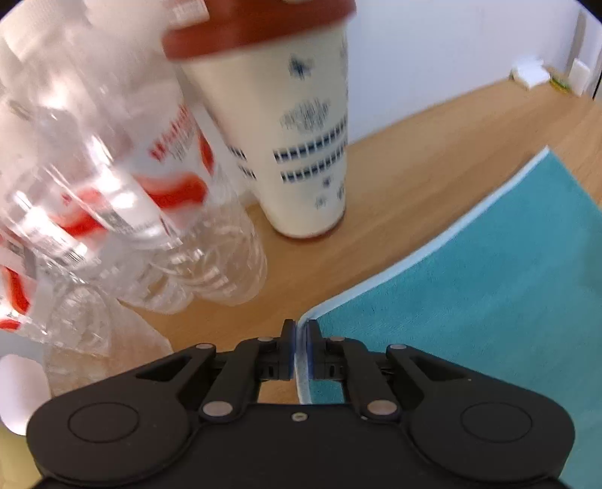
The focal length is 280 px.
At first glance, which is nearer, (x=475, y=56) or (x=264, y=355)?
(x=264, y=355)

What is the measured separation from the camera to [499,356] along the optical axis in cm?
15.6

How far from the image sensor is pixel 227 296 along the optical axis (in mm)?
200

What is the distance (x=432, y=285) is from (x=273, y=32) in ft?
0.602

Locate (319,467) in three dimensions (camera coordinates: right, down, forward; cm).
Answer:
(0.3, 3.9, 4.1)

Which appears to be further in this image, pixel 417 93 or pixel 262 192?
pixel 417 93

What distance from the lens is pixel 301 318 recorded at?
19.7 cm

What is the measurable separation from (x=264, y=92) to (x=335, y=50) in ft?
0.109

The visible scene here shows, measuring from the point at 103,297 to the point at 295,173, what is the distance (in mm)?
144

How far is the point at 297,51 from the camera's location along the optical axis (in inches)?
3.20

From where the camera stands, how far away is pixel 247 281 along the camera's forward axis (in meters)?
0.201

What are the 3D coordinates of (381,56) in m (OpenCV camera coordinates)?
(0.073, -0.183, 0.205)

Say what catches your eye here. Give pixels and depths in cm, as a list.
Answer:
- pale wooden table (395, 187): 23.5 cm
- tapered cream paper cup (301, 150): 13.2 cm
- teal terry towel (489, 293): 17.7 cm

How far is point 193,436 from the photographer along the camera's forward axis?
0.156ft

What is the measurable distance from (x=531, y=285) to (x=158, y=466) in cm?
25.0

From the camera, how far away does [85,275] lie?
0.138m

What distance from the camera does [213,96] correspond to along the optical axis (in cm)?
10.3

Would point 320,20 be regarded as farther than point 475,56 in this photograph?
No
